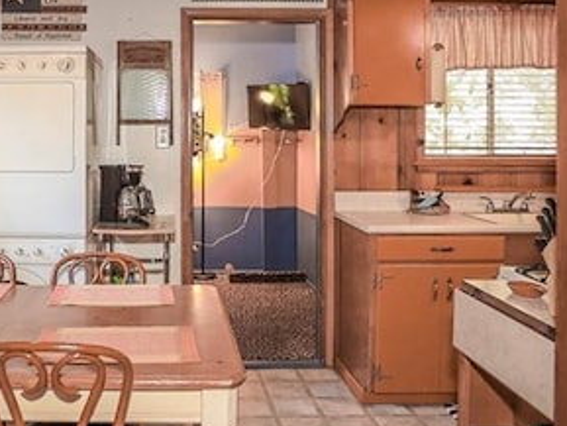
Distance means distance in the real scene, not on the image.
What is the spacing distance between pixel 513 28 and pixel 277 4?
1323mm

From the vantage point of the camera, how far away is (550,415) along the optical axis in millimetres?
1843

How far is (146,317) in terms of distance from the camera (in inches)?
92.8

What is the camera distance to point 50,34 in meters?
4.35

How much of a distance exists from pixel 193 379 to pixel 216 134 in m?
6.34

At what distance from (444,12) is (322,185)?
1169mm

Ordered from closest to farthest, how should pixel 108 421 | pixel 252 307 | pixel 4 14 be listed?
pixel 108 421
pixel 4 14
pixel 252 307

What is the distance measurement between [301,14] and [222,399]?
3209 millimetres

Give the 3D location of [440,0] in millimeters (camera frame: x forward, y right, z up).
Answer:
(4481, 848, 1176)

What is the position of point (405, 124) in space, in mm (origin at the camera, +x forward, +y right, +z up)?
(4613, 681, 509)

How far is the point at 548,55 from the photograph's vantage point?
4.69m

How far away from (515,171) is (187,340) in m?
3.13

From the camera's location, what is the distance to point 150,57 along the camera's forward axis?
4.46m

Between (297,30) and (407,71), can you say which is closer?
(407,71)

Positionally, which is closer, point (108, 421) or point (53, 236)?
point (108, 421)

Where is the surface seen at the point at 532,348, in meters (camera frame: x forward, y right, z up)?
(1.96, 0.58, -0.33)

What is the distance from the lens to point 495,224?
409cm

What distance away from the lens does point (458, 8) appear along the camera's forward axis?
4.54 meters

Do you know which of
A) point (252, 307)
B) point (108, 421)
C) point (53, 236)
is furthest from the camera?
point (252, 307)

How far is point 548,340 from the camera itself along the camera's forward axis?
6.16 feet

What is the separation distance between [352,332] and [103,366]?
9.18ft

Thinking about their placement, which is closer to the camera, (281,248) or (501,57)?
(501,57)

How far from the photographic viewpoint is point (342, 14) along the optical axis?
4.45 meters
